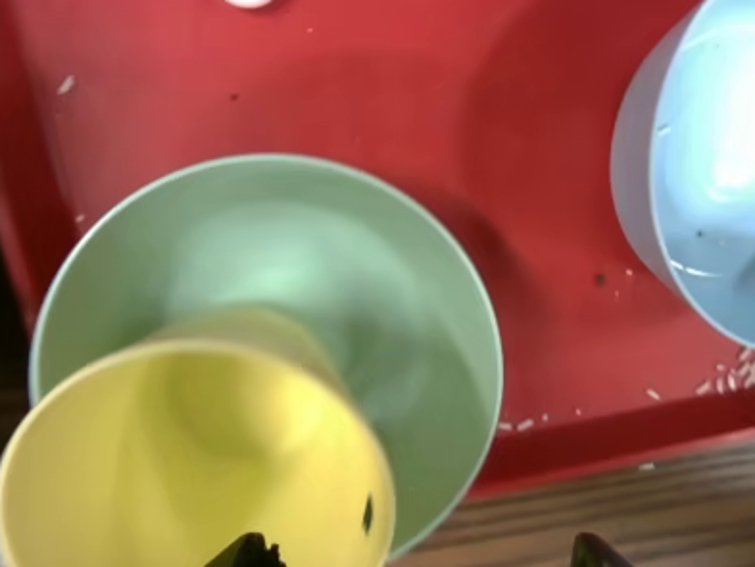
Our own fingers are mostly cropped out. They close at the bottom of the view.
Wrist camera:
From the lens, the small yellow cup seen at [194, 489] is about 180 mm away.
In the gripper frame, the vertical correction needed to align with the mint-green bowl seen at [365, 287] is 2 mm up.
The horizontal offset in the image from the tool tip to the mint-green bowl seen at [365, 287] is 18 mm left.
The lateral shift required before the jaws line up with the small yellow cup seen at [194, 489] is 66 mm left.
Along the gripper's pointing direction, the mint-green bowl seen at [365, 287] lies ahead of the fingertips by 115 mm.
